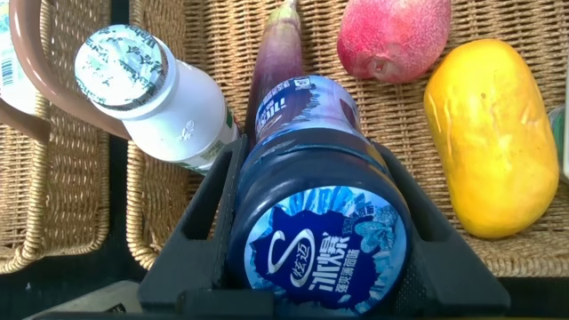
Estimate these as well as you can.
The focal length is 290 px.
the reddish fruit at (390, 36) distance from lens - 6.5 in
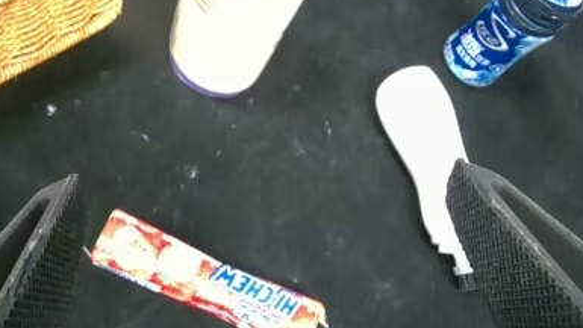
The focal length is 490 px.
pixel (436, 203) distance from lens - 12.8 in
